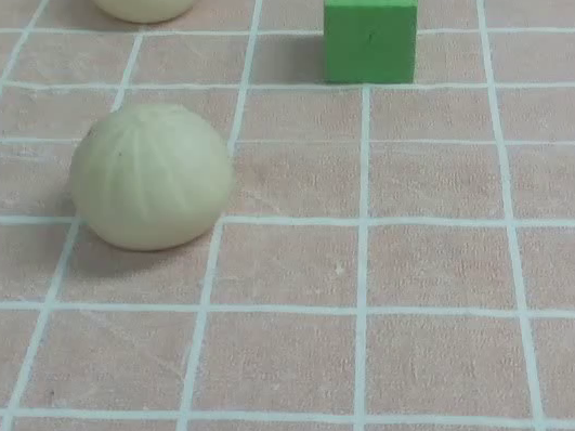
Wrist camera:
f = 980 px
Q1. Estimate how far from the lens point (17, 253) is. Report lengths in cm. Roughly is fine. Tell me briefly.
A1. Roughly 34 centimetres.

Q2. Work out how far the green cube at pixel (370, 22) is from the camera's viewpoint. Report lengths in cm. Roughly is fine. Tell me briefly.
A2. 38 centimetres, roughly.

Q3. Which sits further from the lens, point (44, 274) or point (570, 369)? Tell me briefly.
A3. I'd go with point (44, 274).

